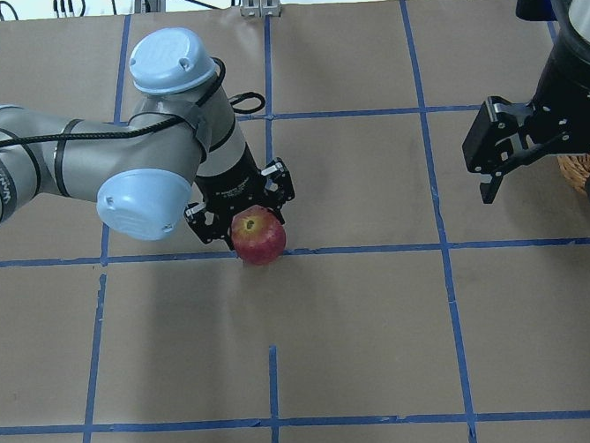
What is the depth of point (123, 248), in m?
0.90
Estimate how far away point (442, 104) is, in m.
0.97
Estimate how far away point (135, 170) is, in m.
0.53
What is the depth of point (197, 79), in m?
0.57
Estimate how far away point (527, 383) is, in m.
0.79
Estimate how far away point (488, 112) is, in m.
0.47
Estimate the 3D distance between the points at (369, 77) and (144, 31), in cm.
40.3
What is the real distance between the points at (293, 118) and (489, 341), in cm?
44.9
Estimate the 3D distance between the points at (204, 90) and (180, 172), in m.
0.09
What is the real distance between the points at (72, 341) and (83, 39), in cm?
55.2
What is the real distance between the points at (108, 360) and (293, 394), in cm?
25.3
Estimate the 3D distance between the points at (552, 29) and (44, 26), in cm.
87.3
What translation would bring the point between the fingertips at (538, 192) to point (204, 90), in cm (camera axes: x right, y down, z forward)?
-30.0, -10.1, 3.6
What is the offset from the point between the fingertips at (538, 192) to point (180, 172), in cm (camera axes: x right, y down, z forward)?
-31.8, -1.9, 0.4
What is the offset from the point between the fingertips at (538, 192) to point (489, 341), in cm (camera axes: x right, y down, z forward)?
5.8, 16.6, 26.8
